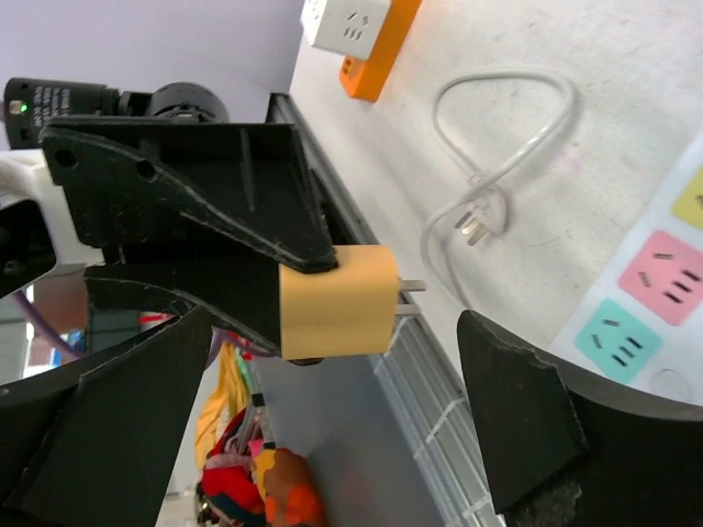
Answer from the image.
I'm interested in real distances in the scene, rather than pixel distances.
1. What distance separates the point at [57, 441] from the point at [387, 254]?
Close to 11.4 centimeters.
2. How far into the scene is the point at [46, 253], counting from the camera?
It's roughly 20.9 centimeters from the lens.
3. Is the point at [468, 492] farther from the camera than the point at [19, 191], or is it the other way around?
It would be the point at [468, 492].
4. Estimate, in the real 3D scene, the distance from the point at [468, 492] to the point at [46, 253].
My estimate is 35.7 centimeters.
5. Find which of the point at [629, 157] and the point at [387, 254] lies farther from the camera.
The point at [629, 157], by depth.
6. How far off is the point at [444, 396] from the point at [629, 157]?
Straight line: 24.6 centimeters.
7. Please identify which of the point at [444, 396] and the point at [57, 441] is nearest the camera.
Going with the point at [57, 441].
